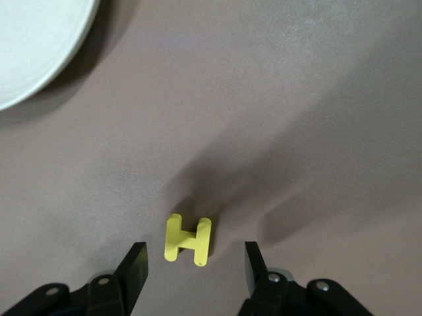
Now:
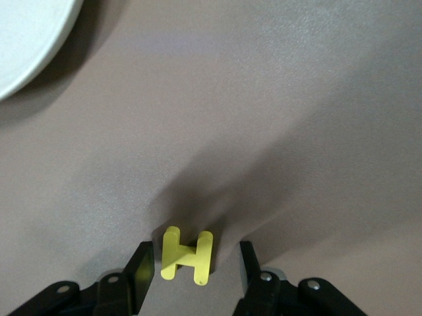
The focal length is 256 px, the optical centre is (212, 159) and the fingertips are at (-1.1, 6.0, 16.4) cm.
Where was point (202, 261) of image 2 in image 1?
[202, 244]
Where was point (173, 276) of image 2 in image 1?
[176, 258]
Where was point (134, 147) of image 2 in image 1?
[141, 141]
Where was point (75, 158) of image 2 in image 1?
[87, 152]
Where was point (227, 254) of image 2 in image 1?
[225, 239]
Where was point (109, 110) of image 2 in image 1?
[118, 108]
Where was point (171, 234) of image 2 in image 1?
[173, 220]
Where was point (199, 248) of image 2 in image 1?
[198, 233]
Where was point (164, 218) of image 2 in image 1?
[167, 206]
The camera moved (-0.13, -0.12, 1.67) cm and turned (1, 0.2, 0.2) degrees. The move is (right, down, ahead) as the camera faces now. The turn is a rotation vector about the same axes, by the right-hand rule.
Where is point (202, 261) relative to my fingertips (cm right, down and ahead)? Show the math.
Match in image 1: (202, 244)
Lens distortion: small
With the camera's turn undone = (202, 244) rotated by (-1, -0.2, -0.2) degrees = (201, 249)
Parallax in y = 249 − 261 = -12 px
Pixels from centre = 249 − 159 = 90 px
Depth = (focal length × move down − pixels from centre × move ahead) / parallax = (256 × (-0.12) − 90 × 1.67) / (-12) = (-30.72 − 150.3) / (-12) = -181.02 / (-12) = 15.1 cm
Right of the camera = (x − centre x) × depth / focal length = (202 − 212) × 15.1 / 256 = -0.6 cm
Down from the camera = (y − centre y) × depth / focal length = (261 − 159) × 15.1 / 256 = 6.0 cm
From the fingertips = (right, down, depth) − fingertips = (-0.6, 6.0, 15.1) − (-1.1, 6.0, 16.4) = (0.5, 0.0, -1.3) cm
Between the fingers? yes
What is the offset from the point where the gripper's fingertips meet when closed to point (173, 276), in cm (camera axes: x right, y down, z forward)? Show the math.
Match in image 1: (176, 258)
Lens distortion: small
With the camera's turn undone = (176, 258) rotated by (-1, -0.2, -0.2) degrees = (175, 263)
Parallax in y = 263 − 276 = -13 px
Pixels from centre = 263 − 159 = 104 px
Depth = (focal length × move down − pixels from centre × move ahead) / parallax = (256 × (-0.12) − 104 × 1.67) / (-13) = (-30.72 − 173.68) / (-13) = -204.4 / (-13) = 15.7 cm
Right of the camera = (x − centre x) × depth / focal length = (173 − 212) × 15.7 / 256 = -2.4 cm
Down from the camera = (y − centre y) × depth / focal length = (276 − 159) × 15.7 / 256 = 7.2 cm
From the fingertips = (right, down, depth) − fingertips = (-2.4, 7.2, 15.7) − (-1.1, 6.0, 16.4) = (-1.3, 1.2, -0.7) cm
Between the fingers? maybe
